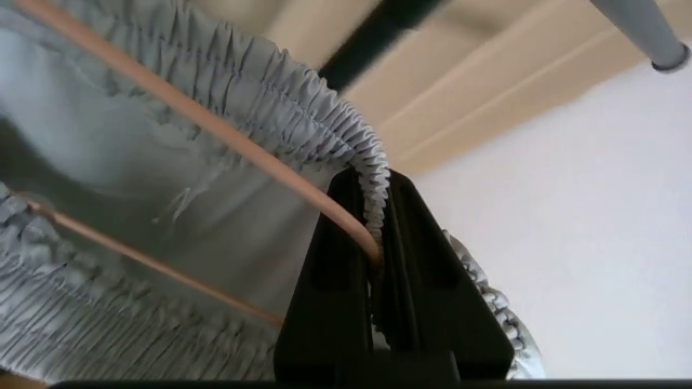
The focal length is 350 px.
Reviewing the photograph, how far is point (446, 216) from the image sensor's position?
110.9cm
